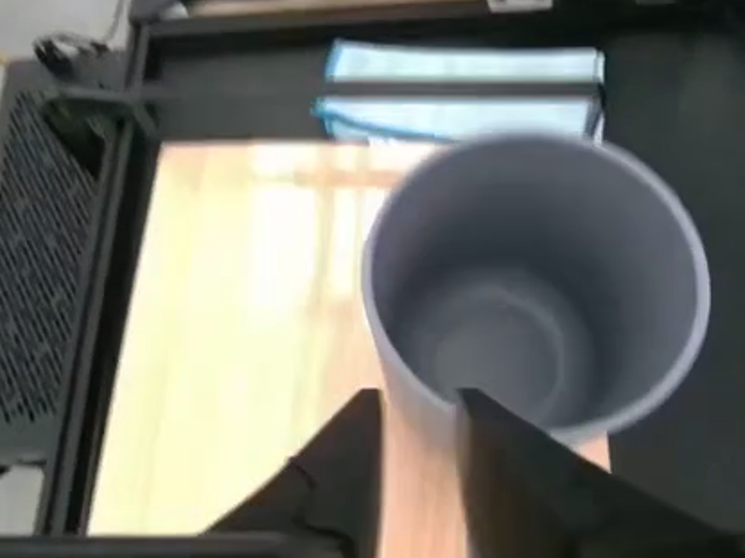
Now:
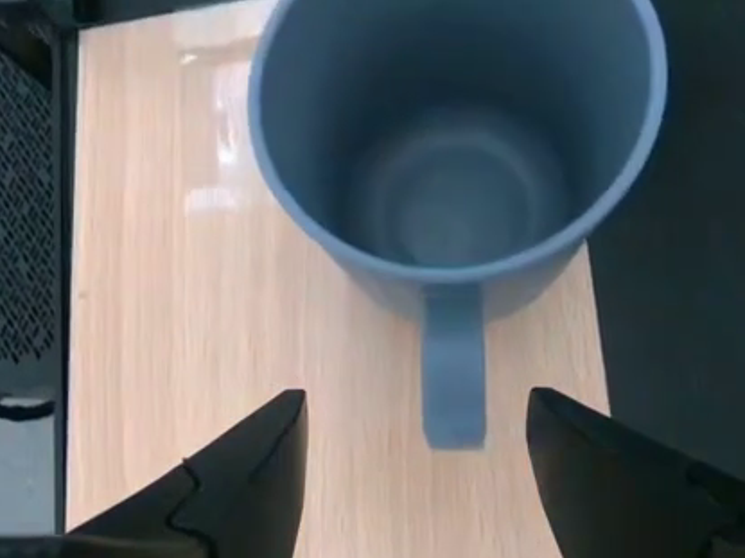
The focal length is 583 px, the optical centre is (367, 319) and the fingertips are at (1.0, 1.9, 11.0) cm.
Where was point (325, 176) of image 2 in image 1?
[395, 305]
